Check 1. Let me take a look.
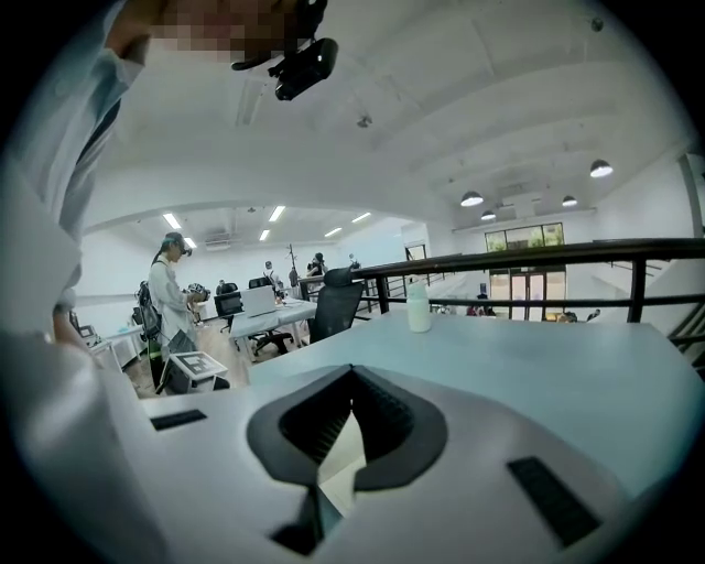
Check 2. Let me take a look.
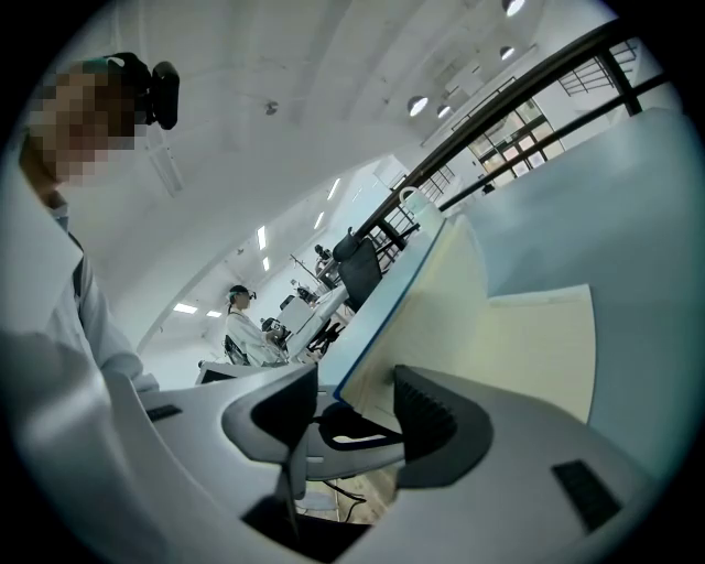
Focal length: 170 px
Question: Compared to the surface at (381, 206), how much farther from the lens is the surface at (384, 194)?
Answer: 4.02 m

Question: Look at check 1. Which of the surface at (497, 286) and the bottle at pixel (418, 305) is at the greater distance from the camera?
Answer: the surface at (497, 286)

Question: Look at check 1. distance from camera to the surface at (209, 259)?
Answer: 4.46 m

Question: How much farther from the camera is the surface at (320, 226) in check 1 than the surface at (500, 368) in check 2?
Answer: 5.63 m

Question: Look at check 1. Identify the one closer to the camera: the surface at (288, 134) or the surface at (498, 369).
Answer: the surface at (498, 369)

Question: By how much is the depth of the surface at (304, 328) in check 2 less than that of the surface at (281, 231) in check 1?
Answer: 4.00 m

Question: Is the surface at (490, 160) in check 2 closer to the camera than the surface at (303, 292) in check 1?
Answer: no

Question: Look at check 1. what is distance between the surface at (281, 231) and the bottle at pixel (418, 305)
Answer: 5.95 m

